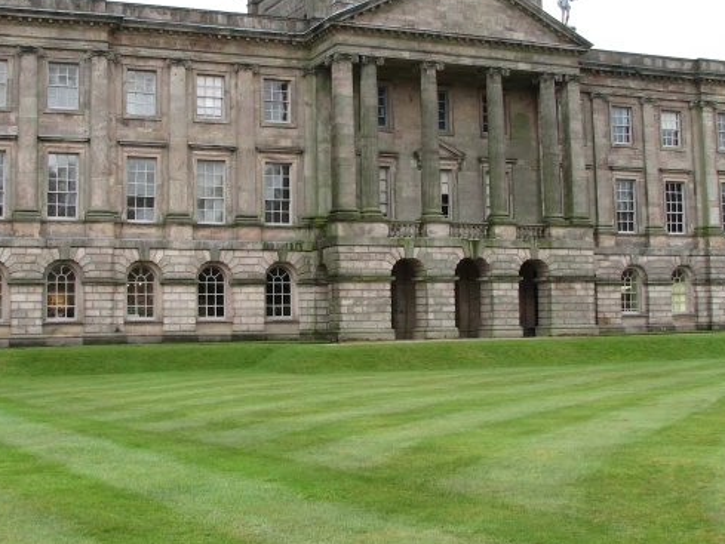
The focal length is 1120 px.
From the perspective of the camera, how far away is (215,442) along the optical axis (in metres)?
17.4

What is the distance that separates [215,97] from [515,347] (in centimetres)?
1679

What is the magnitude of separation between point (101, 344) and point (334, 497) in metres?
33.1

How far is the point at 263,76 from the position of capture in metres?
48.6

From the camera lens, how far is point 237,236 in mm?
47763

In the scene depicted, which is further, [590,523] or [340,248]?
[340,248]

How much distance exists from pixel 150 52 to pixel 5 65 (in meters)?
5.93

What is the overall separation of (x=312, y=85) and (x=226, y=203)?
21.5ft

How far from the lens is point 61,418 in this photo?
21470 millimetres

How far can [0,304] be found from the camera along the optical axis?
144 feet

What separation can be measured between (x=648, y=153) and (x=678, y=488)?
46.6 meters

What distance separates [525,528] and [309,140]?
1537 inches

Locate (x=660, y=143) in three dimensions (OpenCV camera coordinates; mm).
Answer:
(15355, -6655, 57973)

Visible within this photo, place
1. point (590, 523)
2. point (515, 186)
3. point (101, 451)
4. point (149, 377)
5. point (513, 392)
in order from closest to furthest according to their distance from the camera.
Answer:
point (590, 523) → point (101, 451) → point (513, 392) → point (149, 377) → point (515, 186)

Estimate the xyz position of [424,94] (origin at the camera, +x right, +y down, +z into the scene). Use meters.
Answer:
(2.68, -7.65, 48.09)

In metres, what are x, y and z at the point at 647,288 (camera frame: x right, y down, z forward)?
(14.29, 0.81, 56.79)

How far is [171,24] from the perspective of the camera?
46.5 meters

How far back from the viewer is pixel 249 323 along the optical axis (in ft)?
156

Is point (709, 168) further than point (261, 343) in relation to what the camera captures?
Yes

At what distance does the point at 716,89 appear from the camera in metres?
59.3

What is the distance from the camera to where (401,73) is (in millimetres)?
50585

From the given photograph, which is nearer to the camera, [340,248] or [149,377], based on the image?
[149,377]

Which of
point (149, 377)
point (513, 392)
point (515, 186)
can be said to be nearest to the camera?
point (513, 392)
